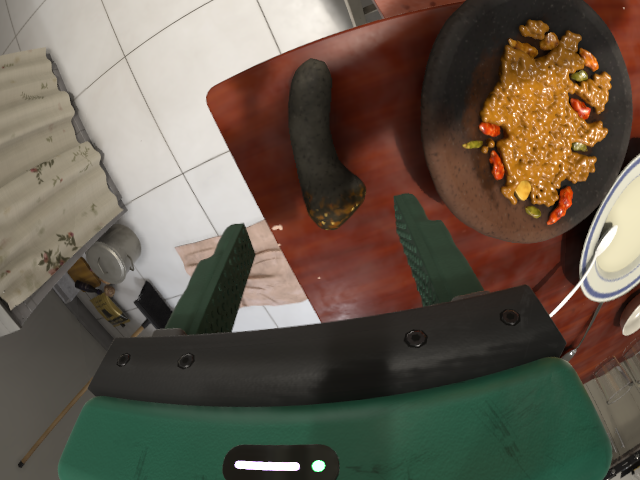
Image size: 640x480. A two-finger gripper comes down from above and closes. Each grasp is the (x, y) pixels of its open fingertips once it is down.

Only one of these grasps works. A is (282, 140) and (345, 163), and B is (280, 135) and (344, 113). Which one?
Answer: B

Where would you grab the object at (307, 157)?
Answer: [[282, 152], [345, 133]]

